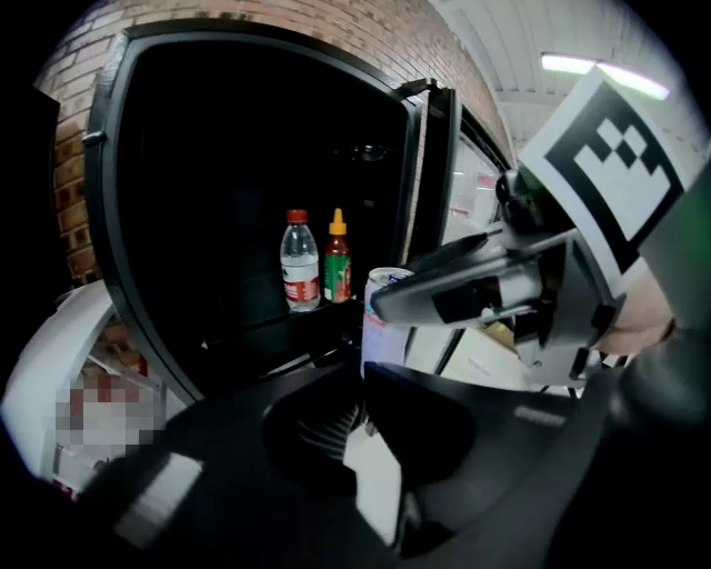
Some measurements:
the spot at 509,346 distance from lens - 40.2 in
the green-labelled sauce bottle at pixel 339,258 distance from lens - 11.6 in
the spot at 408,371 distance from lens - 3.2 in
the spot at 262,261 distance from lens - 16.4 in
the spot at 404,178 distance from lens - 8.5 in
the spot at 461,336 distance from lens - 21.9 in
